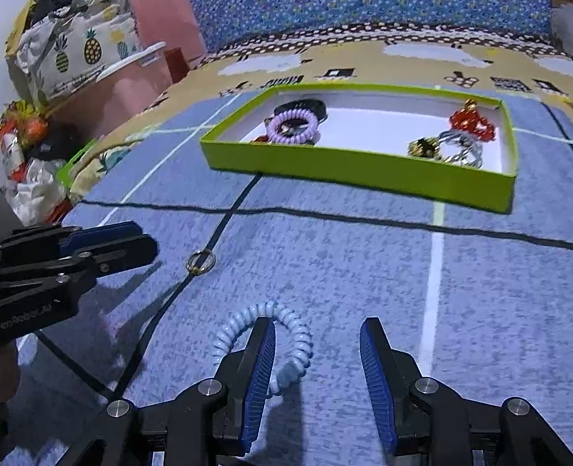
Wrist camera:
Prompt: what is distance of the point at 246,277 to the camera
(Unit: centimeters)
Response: Roughly 19.4 centimeters

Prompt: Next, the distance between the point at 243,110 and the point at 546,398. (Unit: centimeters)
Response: Roughly 37.3 centimeters

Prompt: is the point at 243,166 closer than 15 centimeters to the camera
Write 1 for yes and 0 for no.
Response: 0

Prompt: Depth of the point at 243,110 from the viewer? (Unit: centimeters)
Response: Roughly 34.0 centimeters

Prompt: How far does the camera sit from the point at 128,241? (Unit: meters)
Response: Roughly 0.165 meters

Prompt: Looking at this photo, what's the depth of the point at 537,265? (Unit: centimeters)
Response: Roughly 14.4 centimeters

